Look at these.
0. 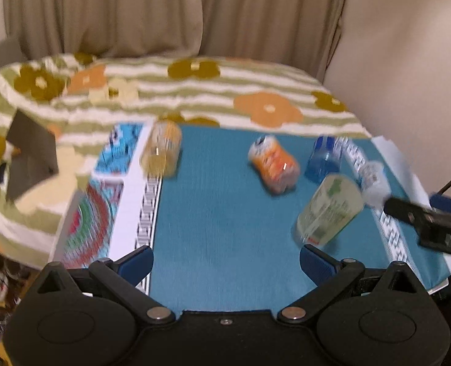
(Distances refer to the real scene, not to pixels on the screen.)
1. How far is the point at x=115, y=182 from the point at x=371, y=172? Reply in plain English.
About 461mm apart.
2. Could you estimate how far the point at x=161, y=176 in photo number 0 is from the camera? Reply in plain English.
That's 365mm.
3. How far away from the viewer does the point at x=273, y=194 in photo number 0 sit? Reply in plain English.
374mm, roughly.
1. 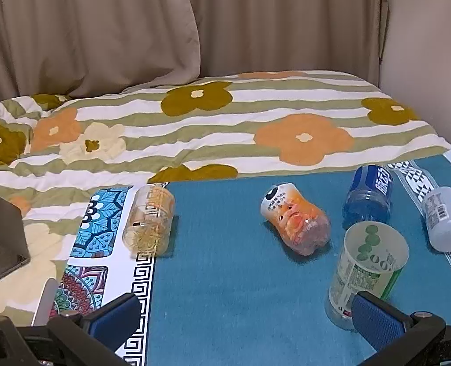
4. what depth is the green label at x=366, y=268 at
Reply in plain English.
It's roughly 247mm from the lens.
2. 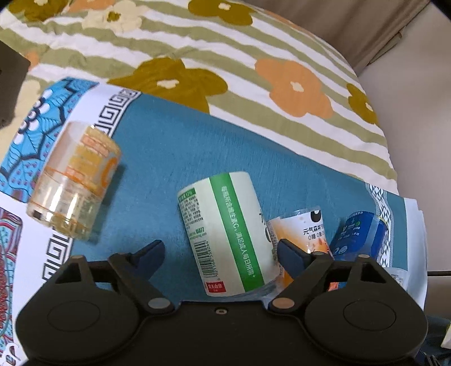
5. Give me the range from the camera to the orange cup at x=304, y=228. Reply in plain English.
Depth: 159mm.
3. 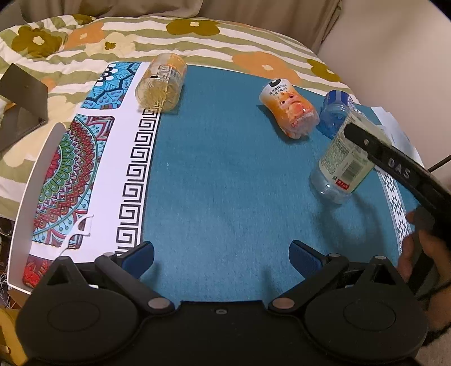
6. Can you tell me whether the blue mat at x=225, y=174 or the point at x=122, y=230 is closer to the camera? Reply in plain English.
The point at x=122, y=230, I think.
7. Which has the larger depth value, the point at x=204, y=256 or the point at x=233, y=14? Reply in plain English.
The point at x=233, y=14 is farther.
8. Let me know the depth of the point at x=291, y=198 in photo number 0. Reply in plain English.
Its depth is about 372mm.
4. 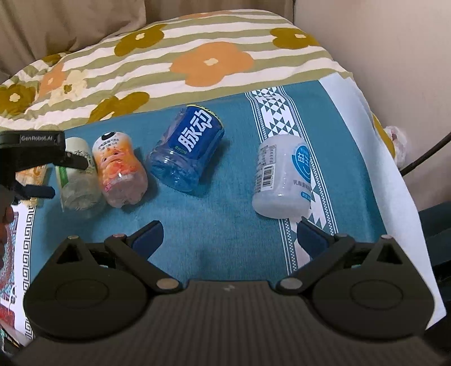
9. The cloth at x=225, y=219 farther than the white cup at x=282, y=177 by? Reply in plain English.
By about 46mm.
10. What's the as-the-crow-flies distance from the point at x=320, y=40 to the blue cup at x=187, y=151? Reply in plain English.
roughly 1066mm
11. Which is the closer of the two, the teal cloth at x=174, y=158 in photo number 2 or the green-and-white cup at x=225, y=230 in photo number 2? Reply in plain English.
The green-and-white cup is nearer the lens.
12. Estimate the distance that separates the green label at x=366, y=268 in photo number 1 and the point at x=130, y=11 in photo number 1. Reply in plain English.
Straight line: 1358mm.
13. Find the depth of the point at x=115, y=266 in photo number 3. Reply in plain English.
Somewhere near 83mm.
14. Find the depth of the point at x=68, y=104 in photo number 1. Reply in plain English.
It's about 1299mm away.
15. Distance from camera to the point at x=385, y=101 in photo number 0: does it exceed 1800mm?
no
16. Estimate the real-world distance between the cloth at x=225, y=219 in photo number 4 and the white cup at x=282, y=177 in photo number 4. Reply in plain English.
The distance is about 84mm.
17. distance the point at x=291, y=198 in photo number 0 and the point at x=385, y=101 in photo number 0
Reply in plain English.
It comes to 964mm.
